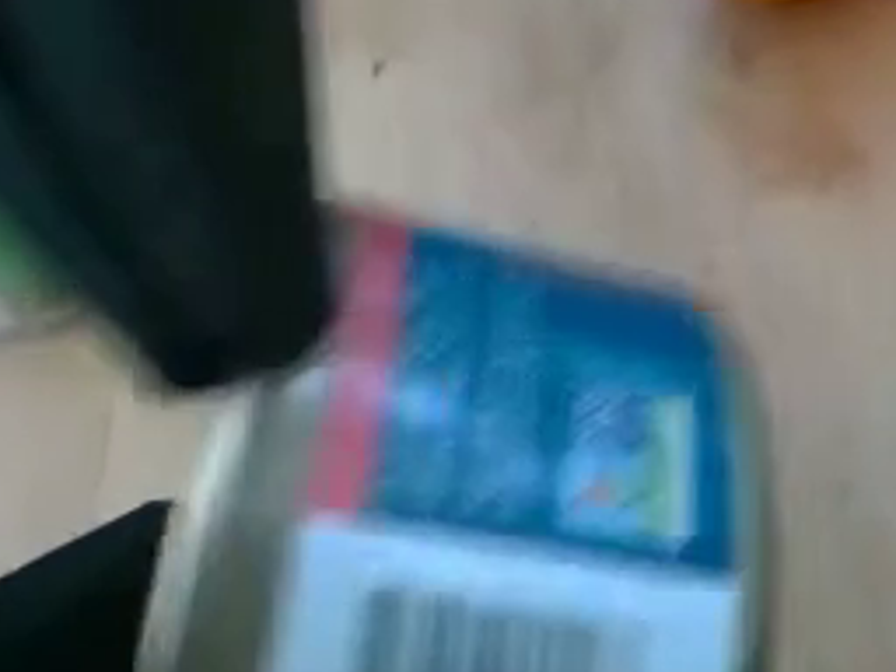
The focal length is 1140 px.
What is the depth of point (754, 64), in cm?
25.6
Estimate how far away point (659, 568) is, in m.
0.081
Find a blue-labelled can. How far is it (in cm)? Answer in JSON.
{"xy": [505, 586], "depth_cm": 7.9}
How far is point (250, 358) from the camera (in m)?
0.077
